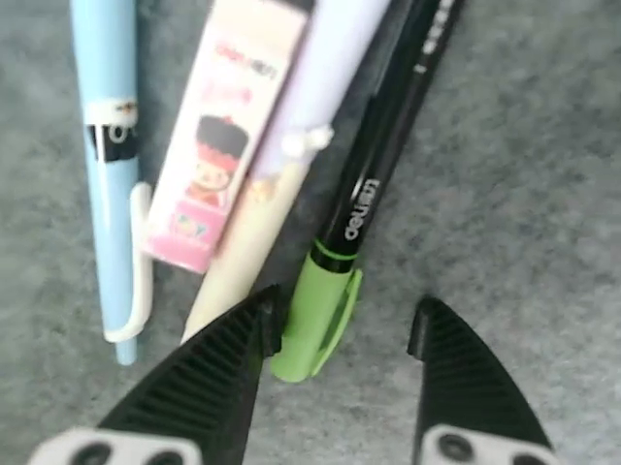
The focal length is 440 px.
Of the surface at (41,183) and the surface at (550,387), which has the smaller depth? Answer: the surface at (41,183)
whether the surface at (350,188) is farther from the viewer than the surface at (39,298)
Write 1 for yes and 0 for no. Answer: 0
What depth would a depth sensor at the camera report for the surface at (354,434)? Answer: 6 inches
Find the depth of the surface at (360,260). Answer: 5 inches
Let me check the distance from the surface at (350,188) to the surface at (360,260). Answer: 1 inch
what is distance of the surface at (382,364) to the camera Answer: 5 inches
